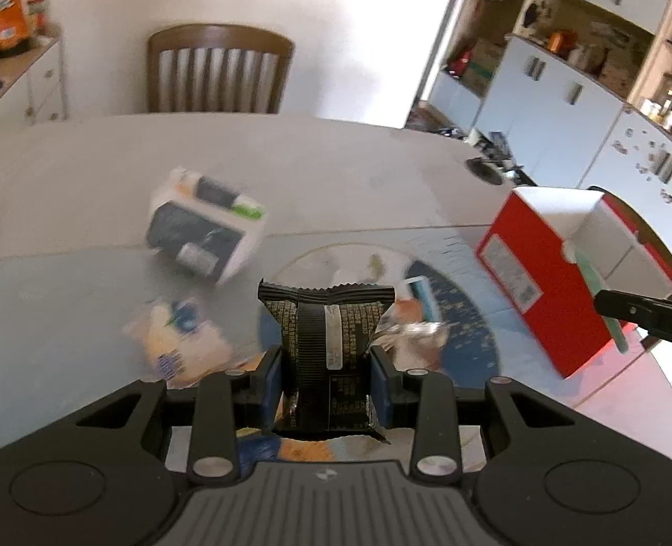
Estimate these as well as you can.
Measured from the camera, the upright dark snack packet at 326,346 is 13.0 centimetres away.
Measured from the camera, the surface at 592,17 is 168.8 centimetres away.
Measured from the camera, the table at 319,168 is 52.5 centimetres away.
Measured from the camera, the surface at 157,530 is 4.2 centimetres away.
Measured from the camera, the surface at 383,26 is 111.6 centimetres away.
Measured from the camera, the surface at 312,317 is 13.2 centimetres away.
